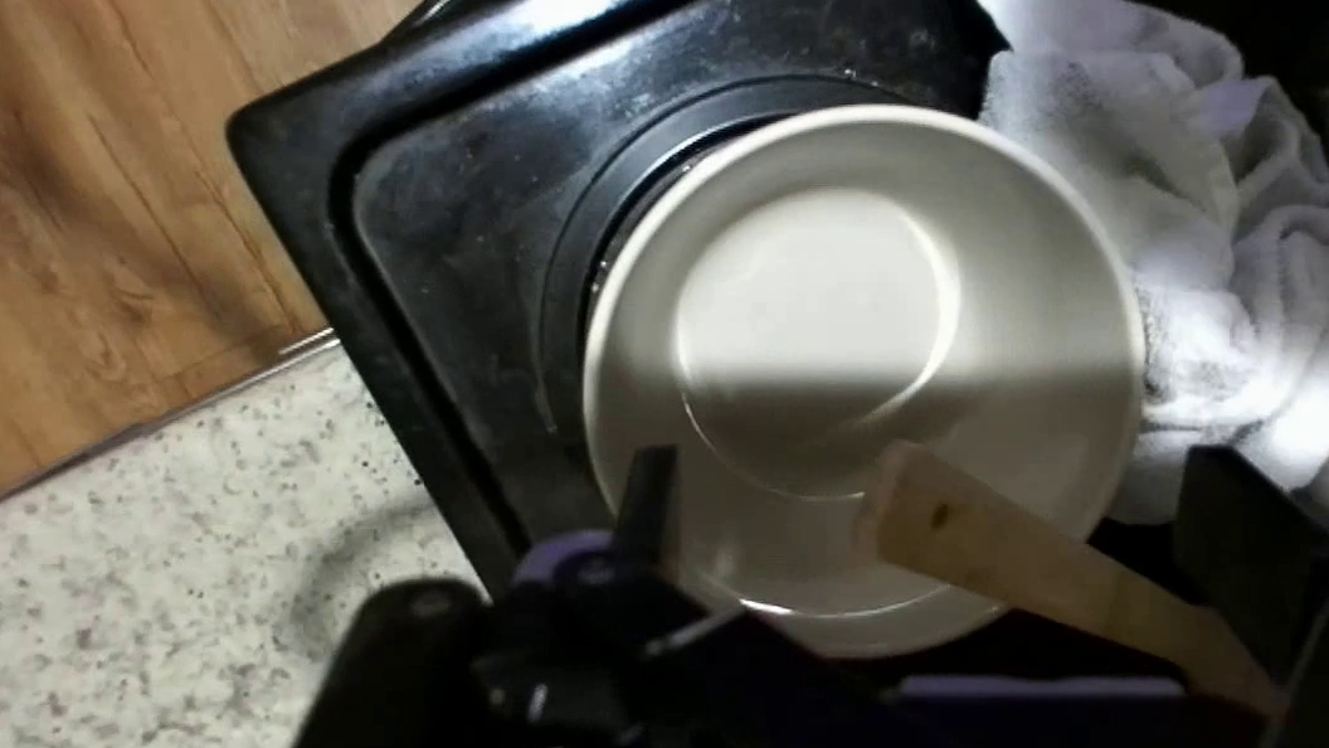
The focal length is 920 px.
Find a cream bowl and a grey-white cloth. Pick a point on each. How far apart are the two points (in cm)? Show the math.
Cream bowl: pixel (866, 117), depth ~ 23.7 cm
Grey-white cloth: pixel (1198, 261), depth ~ 25.3 cm
Difference across the image ~ 9.9 cm
Depth difference = 25.3 - 23.7 = 1.6 cm
Total distance = sqrt(difference across the image**2 + depth difference**2) = sqrt(9.9**2 + 1.6**2) = 10.0 cm
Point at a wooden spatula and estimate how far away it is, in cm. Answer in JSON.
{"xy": [1022, 550], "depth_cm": 22.9}
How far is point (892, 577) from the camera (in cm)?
29.5
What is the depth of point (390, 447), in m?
0.379
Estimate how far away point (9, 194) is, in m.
1.153
